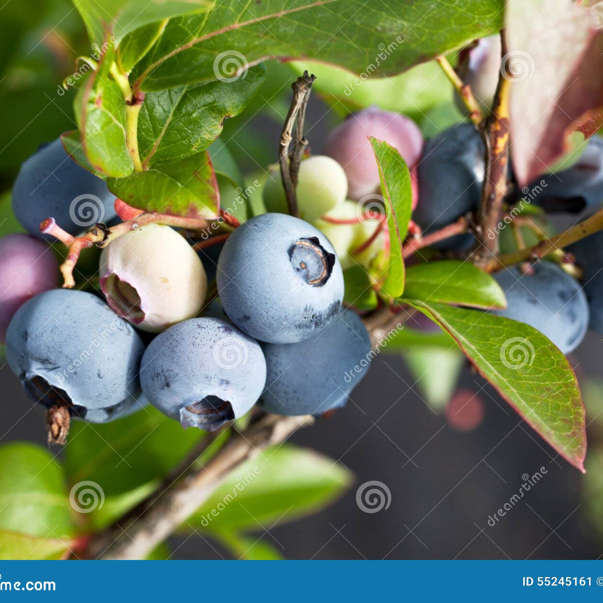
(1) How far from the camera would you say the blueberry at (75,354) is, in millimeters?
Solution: 106 mm.
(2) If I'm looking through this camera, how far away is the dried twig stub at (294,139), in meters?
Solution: 0.113 m.
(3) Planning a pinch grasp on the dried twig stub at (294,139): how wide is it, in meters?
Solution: 0.003 m.
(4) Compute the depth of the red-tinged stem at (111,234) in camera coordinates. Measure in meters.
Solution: 0.105 m.
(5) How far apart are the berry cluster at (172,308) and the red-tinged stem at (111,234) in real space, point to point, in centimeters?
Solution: 1.1 cm.
